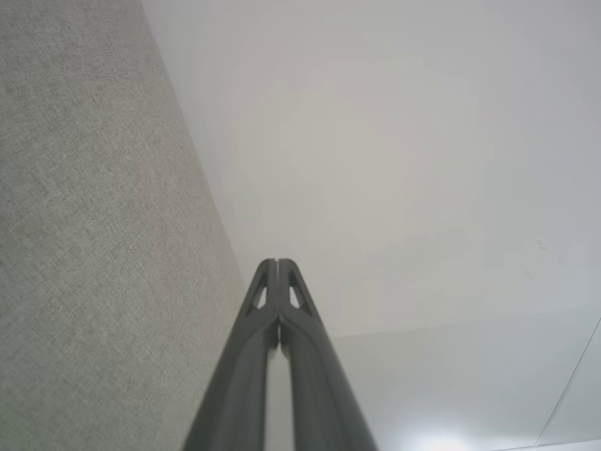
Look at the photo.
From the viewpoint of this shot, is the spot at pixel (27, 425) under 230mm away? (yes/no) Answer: Yes
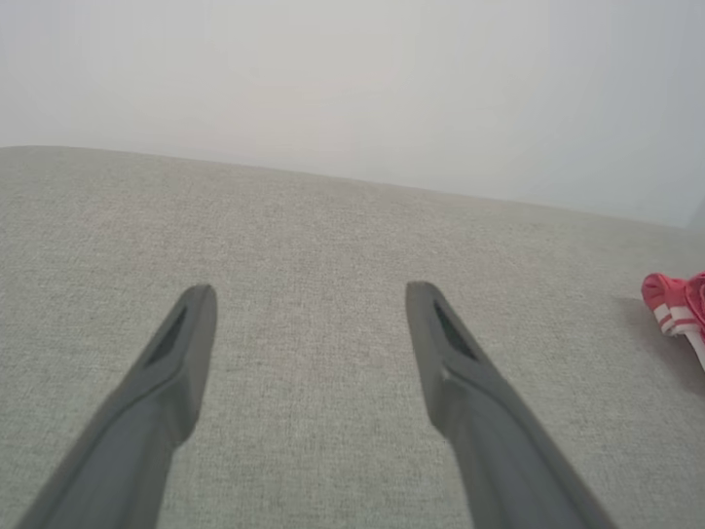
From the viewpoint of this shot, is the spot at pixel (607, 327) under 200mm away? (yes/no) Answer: No
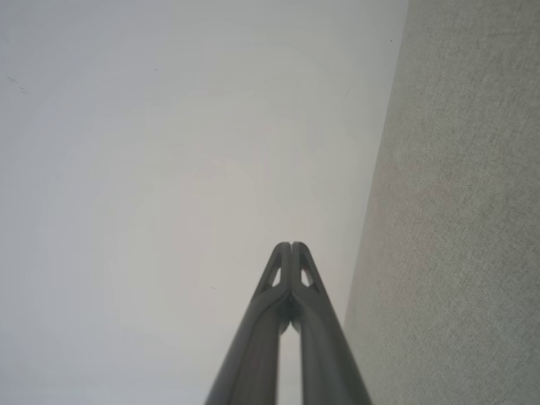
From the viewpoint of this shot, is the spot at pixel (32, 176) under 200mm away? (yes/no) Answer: No
